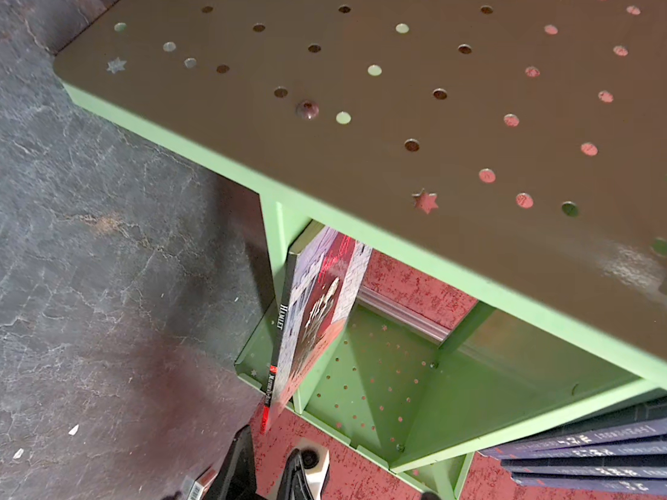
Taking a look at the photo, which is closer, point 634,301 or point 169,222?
point 634,301

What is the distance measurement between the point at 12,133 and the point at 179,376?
0.323 metres

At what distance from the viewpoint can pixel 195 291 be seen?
15.79 inches

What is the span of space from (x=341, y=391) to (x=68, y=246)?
0.474 metres

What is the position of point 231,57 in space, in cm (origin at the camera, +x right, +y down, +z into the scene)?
(-4.7, -8.1, 18.9)

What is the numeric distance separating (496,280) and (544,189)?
0.042 metres

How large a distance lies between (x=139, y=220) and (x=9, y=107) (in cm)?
11.5

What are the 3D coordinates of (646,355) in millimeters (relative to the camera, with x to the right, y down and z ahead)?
(93, 30, 129)

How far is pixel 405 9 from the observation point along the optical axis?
0.684 ft

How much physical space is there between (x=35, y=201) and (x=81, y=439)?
0.700 feet

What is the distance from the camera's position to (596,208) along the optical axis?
153mm

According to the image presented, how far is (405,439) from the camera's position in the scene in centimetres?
59.3

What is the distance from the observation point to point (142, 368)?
0.363 metres

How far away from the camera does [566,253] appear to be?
0.144 m

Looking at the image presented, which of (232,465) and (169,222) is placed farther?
(169,222)

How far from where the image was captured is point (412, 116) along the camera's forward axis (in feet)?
0.569

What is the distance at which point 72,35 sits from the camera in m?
0.191

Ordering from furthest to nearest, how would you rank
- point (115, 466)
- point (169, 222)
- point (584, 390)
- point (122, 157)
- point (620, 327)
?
point (115, 466), point (169, 222), point (122, 157), point (584, 390), point (620, 327)

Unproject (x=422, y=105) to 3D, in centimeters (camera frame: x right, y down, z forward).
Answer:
(3.6, -5.4, 17.7)

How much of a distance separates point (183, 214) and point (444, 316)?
0.768 meters

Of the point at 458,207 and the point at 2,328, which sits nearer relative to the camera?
the point at 458,207

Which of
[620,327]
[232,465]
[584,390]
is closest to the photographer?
[620,327]

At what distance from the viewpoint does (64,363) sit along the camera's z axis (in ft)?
0.865
